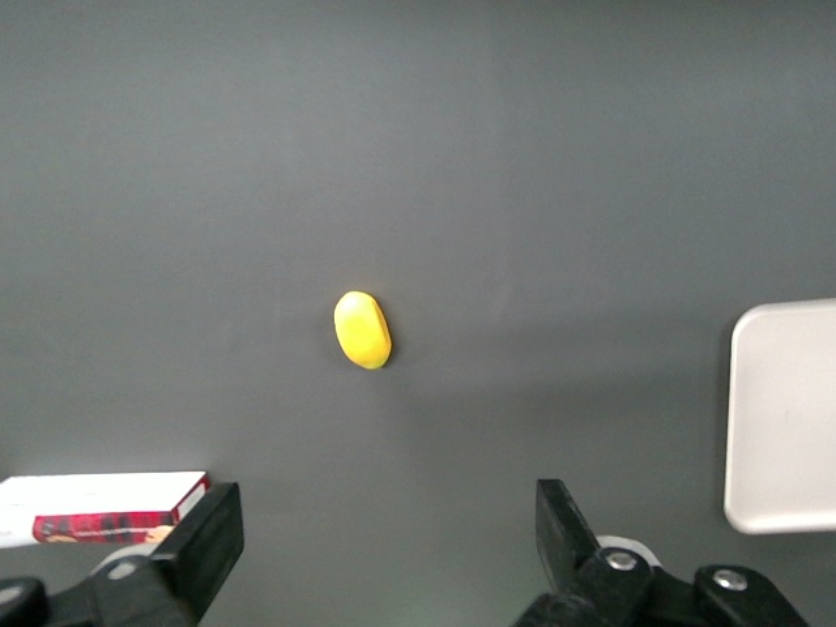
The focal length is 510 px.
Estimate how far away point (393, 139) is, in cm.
51.3
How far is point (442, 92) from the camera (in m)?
0.502
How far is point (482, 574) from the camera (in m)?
0.618
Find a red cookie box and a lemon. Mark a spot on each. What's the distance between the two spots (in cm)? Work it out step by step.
Red cookie box: at (112, 512), depth: about 52.5 cm
Lemon: at (361, 328), depth: about 51.3 cm
Difference across the image: about 32.5 cm
Depth difference = 52.5 - 51.3 = 1.2 cm
Distance = sqrt(difference across the image^2 + depth difference^2) = sqrt(32.5^2 + 1.2^2) = 32.5 cm
